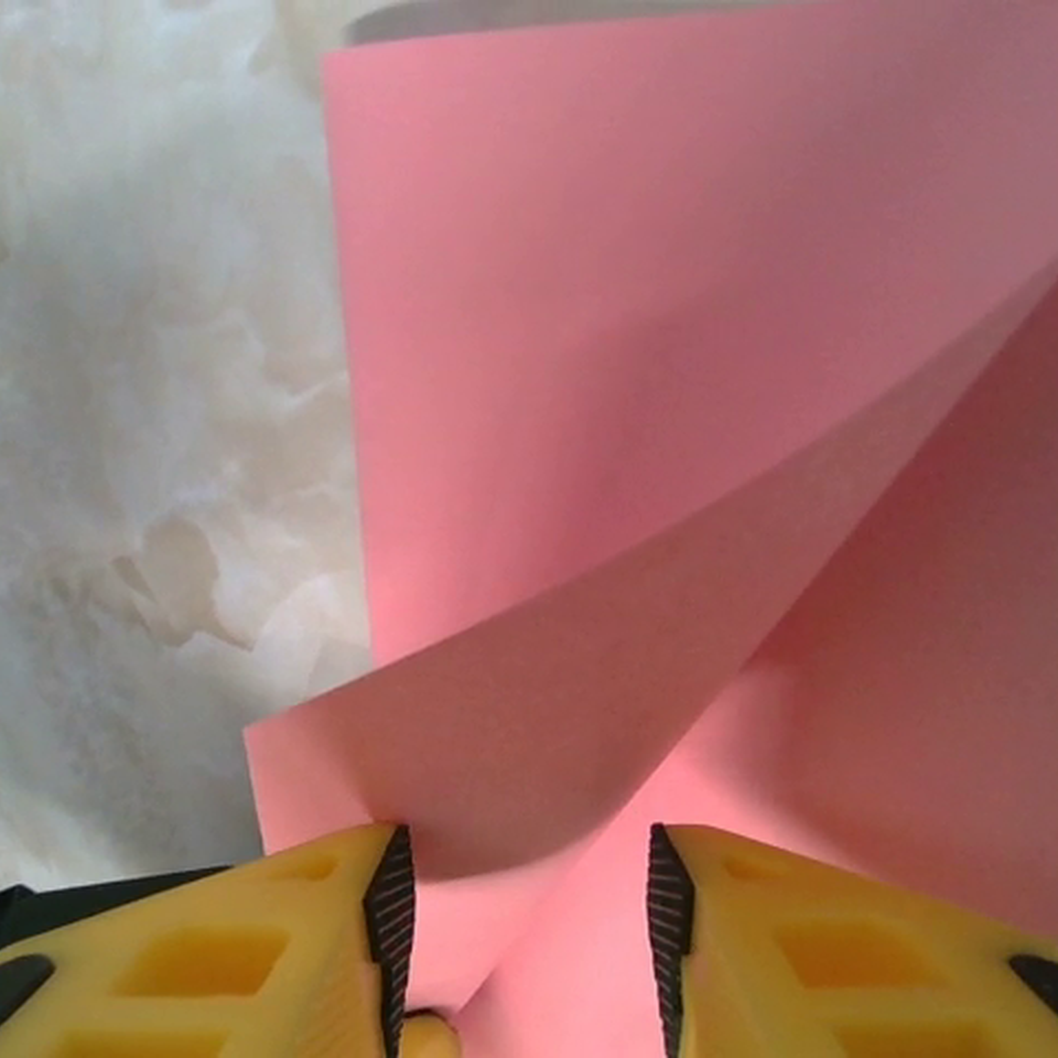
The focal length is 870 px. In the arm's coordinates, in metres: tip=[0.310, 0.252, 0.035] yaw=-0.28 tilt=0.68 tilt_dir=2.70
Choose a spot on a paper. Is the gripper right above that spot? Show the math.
Paper: pixel (735, 364)
Spot straight below the gripper: (565, 837)
Error right in the picture ≈ 0.008 m
Error up in the picture ≈ 0.052 m
Picture right, in the arm's axes = (cos(yaw), sin(yaw)) = (cos(-0.28), sin(-0.28)) = (0.961, -0.276)
Picture up, in the arm's axes = (-sin(yaw), cos(yaw)) = (0.276, 0.961)
Move = error right × picture right + error up × picture up = 0.008 × (0.961, -0.276) + 0.052 × (0.276, 0.961) = (0.022, 0.048) m
New position = tip + move = (0.310, 0.252) + (0.022, 0.048) = (0.332, 0.300) m
Distance to move = √(0.022² + 0.048²) = 0.053 m
Lined up (within 0.02 m)? 0.053 ≥ 0.02, so no
